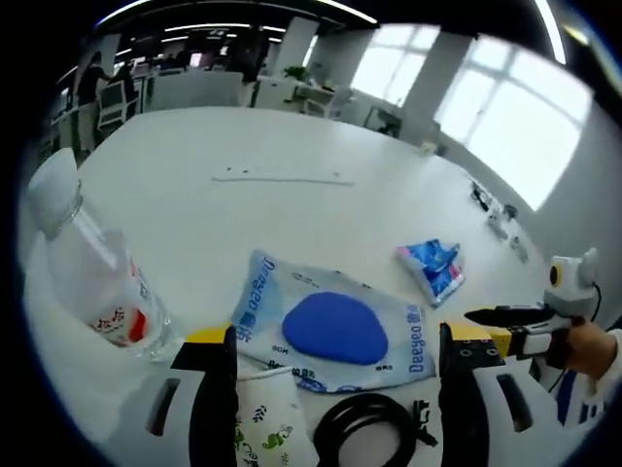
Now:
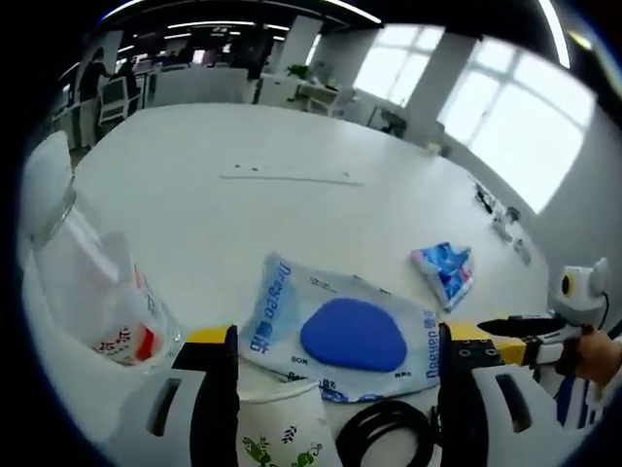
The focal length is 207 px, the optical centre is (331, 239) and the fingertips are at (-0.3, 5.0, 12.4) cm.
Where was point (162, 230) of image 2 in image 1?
[157, 229]
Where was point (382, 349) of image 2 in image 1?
[362, 342]
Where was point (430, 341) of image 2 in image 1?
[413, 335]
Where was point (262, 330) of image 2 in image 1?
[245, 320]
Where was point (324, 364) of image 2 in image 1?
[304, 354]
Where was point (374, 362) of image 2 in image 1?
[354, 354]
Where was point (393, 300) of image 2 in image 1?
[374, 294]
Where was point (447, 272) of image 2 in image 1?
[435, 269]
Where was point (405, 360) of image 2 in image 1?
[387, 354]
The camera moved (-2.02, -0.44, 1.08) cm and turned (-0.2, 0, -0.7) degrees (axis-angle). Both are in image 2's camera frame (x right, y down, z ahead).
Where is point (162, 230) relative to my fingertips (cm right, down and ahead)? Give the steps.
In image 1: (157, 229)
Lens distortion: too large to triangulate
Estimated depth ≈ 19.0 cm
Right of the camera ≈ -20.8 cm
Down from the camera ≈ -1.2 cm
Offset = (right, down, depth) − fingertips = (-20.8, -1.2, 19.0) − (-0.3, 5.0, 12.4) = (-20.5, -6.2, 6.6) cm
Between the fingers? no
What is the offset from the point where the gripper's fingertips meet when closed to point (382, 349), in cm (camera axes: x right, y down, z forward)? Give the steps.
In image 1: (362, 342)
Lens distortion: too large to triangulate
Estimated depth ≈ 18.1 cm
Right of the camera ≈ 5.0 cm
Down from the camera ≈ 10.9 cm
Offset = (right, down, depth) − fingertips = (5.0, 10.9, 18.1) − (-0.3, 5.0, 12.4) = (5.3, 5.9, 5.7) cm
Between the fingers? no
